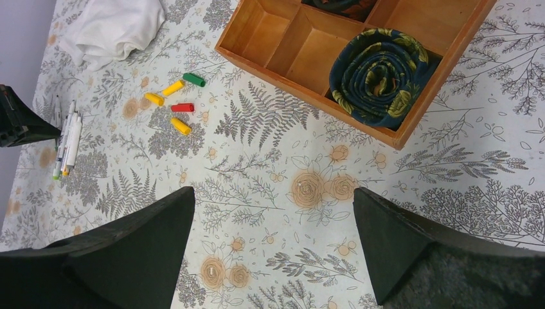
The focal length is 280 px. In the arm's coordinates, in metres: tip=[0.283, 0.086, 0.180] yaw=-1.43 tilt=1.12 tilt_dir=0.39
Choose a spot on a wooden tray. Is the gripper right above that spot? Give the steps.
Wooden tray: at (285, 38)
Where the gripper would land: (347, 199)
Gap right in the picture ≈ -0.056 m
Gap up in the picture ≈ 0.187 m
Picture right, in the arm's axes = (cos(yaw), sin(yaw)) = (cos(-1.43), sin(-1.43)) = (0.140, -0.990)
Picture up, in the arm's axes = (-sin(yaw), cos(yaw)) = (0.990, 0.140)
Move = gap right × picture right + gap up × picture up = -0.056 × (0.140, -0.990) + 0.187 × (0.990, 0.140) = (0.177, 0.082) m
New position = tip + move = (0.283, 0.086) + (0.177, 0.082) = (0.460, 0.168) m
Length of the move = √(0.177² + 0.082²) = 0.195 m
Lined up (within 0.02 m)? 0.195 ≥ 0.02, so no
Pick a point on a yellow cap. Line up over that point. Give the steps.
Yellow cap: at (180, 125)
Where the gripper would land: (347, 199)
Gap right in the picture ≈ -0.245 m
Gap up in the picture ≈ 0.113 m
Picture right, in the arm's axes = (cos(yaw), sin(yaw)) = (cos(-1.43), sin(-1.43)) = (0.140, -0.990)
Picture up, in the arm's axes = (-sin(yaw), cos(yaw)) = (0.990, 0.140)
Move = gap right × picture right + gap up × picture up = -0.245 × (0.140, -0.990) + 0.113 × (0.990, 0.140) = (0.078, 0.258) m
New position = tip + move = (0.283, 0.086) + (0.078, 0.258) = (0.361, 0.344) m
Length of the move = √(0.078² + 0.258²) = 0.270 m
Lined up already (within 0.02 m)? 0.270 ≥ 0.02, so no
